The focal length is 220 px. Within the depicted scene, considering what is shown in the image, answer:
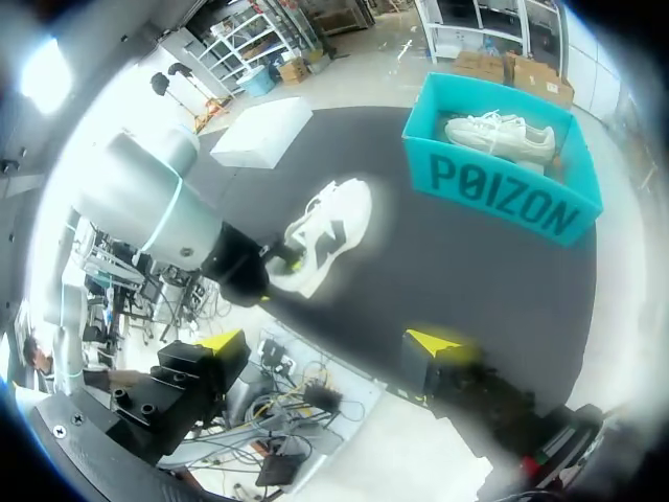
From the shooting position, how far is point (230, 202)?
2.432 ft

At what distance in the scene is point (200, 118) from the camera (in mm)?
3658

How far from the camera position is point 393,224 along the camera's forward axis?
0.450m

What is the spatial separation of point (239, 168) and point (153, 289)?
1.687 m

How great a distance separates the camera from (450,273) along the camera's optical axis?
1.207 feet

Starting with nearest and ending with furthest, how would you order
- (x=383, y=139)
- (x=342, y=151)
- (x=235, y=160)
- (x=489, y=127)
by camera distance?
(x=489, y=127) → (x=383, y=139) → (x=342, y=151) → (x=235, y=160)

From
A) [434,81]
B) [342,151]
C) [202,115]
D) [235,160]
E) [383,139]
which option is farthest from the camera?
[202,115]

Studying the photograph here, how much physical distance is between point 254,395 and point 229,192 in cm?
104.7

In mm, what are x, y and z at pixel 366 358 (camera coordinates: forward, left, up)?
(381, -73, -198)

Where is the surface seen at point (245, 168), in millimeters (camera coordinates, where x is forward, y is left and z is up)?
(782, 325, 334)

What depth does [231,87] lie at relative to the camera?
365.5 cm

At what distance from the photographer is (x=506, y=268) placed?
0.318 metres

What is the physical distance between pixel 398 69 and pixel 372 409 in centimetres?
329.8

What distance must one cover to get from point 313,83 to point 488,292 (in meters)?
3.378

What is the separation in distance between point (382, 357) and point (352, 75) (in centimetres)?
311.7

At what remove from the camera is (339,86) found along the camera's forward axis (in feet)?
7.158

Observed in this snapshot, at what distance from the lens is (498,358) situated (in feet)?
0.896

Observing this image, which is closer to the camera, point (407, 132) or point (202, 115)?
point (407, 132)

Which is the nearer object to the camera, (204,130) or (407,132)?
(407,132)

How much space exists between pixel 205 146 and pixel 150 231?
4.365ft

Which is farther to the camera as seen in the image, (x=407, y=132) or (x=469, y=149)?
(x=407, y=132)

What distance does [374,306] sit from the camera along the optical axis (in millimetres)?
410

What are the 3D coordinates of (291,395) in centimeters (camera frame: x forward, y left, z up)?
(100.2, 19.7, -76.6)
